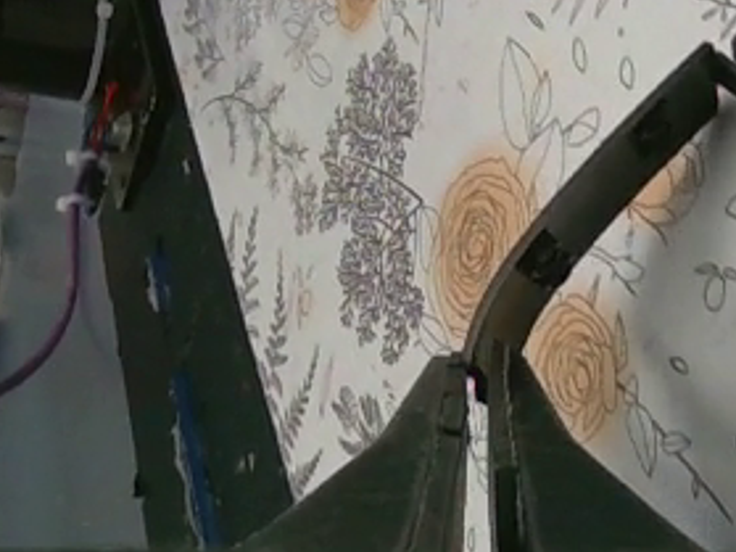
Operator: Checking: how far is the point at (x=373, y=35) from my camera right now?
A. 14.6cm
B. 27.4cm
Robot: B.
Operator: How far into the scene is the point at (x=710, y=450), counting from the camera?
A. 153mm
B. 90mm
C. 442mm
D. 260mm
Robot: A.
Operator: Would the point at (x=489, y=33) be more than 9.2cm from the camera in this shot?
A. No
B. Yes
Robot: B.
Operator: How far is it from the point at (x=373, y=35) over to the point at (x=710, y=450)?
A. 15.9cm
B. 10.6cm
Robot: A.
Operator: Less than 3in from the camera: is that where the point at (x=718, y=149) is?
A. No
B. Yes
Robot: A.
